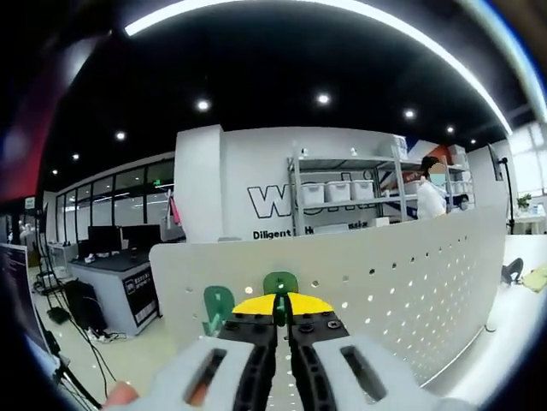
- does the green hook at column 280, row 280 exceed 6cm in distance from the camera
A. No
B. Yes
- B
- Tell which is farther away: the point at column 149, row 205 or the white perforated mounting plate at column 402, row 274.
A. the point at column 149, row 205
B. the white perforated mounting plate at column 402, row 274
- A
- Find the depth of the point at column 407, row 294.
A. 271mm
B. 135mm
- B
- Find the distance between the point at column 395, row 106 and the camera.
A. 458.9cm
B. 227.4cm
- B
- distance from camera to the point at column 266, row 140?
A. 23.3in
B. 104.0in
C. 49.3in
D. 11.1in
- B
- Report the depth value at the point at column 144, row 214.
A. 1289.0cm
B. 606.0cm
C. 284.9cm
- C
